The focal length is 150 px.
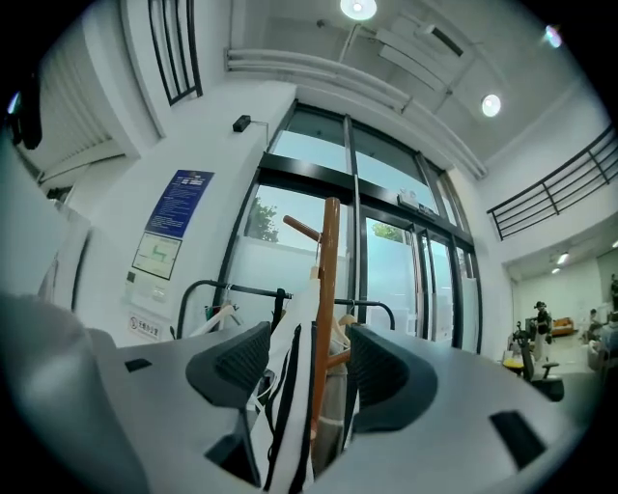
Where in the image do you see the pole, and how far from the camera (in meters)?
(328, 288), 0.233 meters

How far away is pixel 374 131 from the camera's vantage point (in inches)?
82.66

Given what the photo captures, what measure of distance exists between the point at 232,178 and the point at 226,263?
535 millimetres

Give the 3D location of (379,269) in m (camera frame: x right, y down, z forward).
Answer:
(0.613, 0.163, 1.208)

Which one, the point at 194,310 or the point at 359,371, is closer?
the point at 359,371

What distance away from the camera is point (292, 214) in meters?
1.204

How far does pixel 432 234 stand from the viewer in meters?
1.530

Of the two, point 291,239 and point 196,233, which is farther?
point 291,239

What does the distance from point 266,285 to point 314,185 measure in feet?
3.186

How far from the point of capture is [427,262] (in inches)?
52.89

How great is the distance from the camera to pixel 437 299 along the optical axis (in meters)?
1.244

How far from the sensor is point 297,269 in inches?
41.43

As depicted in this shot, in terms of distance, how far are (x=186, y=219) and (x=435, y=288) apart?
2201 millimetres

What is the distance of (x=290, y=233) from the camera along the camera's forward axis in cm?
114.1

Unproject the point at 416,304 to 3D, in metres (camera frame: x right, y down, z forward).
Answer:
(1.050, 0.521, 1.194)

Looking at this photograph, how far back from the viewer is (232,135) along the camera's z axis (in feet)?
2.845

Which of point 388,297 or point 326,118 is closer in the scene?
point 388,297

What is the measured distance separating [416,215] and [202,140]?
220.5cm
